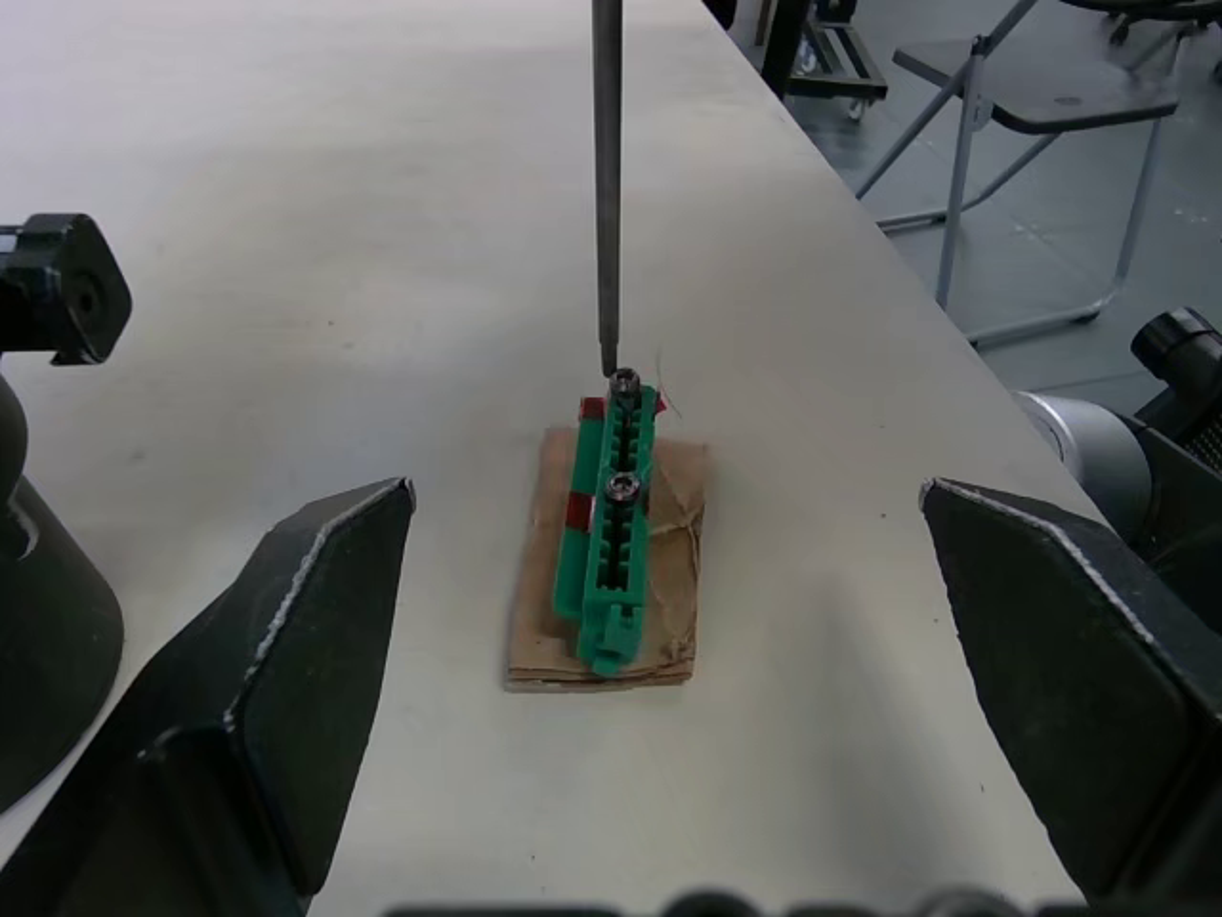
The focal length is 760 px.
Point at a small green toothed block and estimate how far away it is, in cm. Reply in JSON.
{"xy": [604, 543], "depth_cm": 10.5}
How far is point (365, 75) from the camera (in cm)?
23.9
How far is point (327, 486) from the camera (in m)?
0.126
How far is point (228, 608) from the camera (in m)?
0.067
